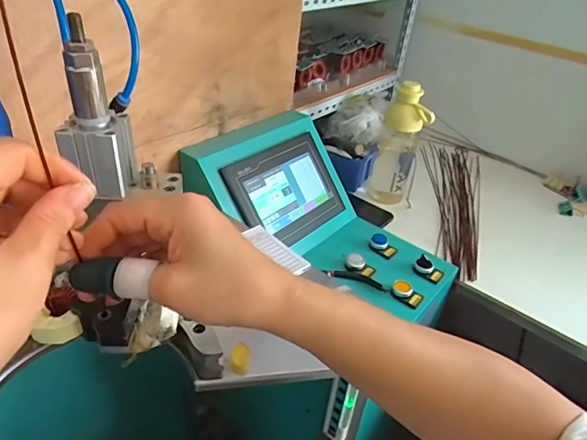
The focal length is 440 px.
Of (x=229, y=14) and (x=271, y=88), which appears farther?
(x=271, y=88)

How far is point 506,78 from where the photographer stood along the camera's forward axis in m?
1.078

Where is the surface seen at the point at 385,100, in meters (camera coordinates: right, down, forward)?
(0.202, -0.263, 0.961)

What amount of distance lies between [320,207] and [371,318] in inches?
18.80

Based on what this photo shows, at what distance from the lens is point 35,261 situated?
184 mm

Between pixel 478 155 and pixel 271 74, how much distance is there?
0.675m

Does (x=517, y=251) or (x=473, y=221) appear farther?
(x=517, y=251)

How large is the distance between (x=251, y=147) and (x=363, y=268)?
25.2 centimetres

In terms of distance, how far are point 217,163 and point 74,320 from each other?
14.63 inches

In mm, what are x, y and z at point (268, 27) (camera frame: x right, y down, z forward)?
(-37, -288, 654)

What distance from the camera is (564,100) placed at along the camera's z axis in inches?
36.40

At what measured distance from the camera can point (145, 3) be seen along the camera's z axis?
485 millimetres

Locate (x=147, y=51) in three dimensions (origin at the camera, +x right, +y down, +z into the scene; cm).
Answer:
(-17.2, -19.8, 51.5)

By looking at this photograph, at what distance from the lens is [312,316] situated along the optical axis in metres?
0.257

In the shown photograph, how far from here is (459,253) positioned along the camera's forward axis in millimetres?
769

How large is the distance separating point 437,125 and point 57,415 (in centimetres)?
110.6

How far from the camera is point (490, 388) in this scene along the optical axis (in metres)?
0.284

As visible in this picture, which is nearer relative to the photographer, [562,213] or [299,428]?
[299,428]

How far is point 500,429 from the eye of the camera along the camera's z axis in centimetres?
29.1

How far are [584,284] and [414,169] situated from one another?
0.508 metres

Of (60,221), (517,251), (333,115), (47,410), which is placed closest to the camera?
(60,221)

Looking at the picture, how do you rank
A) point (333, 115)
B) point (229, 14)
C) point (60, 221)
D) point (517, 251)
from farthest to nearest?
point (517, 251) > point (333, 115) > point (229, 14) > point (60, 221)

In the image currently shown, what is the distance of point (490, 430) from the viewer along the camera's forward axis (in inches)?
11.53
